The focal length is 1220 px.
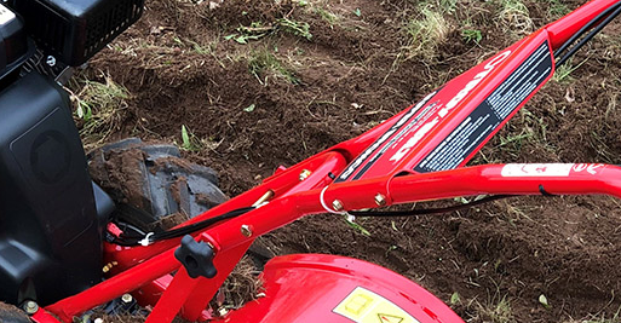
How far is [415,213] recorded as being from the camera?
2.68m

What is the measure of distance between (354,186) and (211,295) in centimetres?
57

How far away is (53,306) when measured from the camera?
2823mm

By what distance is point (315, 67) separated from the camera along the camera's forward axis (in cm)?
397

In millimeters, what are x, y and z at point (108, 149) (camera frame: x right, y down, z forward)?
(-513, -31, 3115)

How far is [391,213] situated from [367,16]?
1.62m

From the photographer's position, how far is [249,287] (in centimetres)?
291

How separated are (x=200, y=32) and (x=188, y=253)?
1764 mm

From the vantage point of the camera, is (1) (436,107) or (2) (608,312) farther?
(2) (608,312)

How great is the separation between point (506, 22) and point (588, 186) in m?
2.20

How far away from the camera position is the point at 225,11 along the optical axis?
4.13m

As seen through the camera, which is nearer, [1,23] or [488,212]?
[1,23]

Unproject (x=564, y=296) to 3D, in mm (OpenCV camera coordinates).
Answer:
(700, 373, 3386)

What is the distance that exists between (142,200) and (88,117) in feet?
2.67

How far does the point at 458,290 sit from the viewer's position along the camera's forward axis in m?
3.40

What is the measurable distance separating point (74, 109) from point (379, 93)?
37.6 inches

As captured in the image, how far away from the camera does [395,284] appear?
2.83 metres

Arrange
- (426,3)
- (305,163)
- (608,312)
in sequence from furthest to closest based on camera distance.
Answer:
1. (426,3)
2. (608,312)
3. (305,163)

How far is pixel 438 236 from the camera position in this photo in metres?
3.52

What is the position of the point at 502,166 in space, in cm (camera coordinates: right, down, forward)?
(34, 1, 213)

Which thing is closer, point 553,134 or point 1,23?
point 1,23

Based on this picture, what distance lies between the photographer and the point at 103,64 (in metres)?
3.90

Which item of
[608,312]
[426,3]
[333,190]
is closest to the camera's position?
[333,190]
